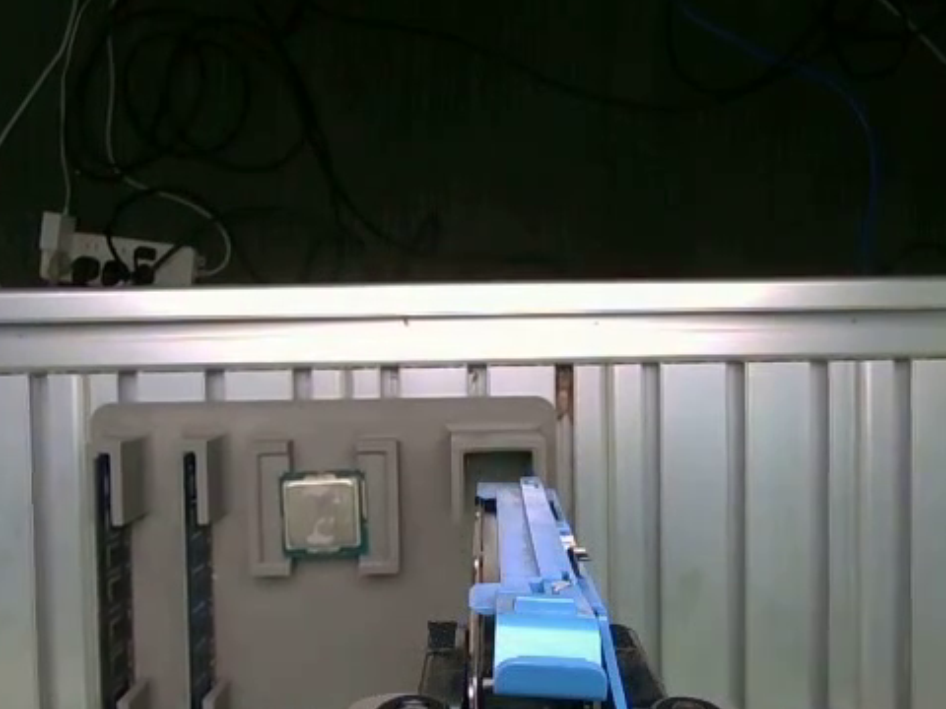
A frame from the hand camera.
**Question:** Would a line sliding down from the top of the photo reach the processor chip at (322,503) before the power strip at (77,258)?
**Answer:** no

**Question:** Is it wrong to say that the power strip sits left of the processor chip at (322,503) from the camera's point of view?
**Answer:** no

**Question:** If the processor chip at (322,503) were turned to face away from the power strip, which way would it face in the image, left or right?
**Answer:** right

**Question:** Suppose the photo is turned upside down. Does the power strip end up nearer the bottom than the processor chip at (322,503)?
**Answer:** yes

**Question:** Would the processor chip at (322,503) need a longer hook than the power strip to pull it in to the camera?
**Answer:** no

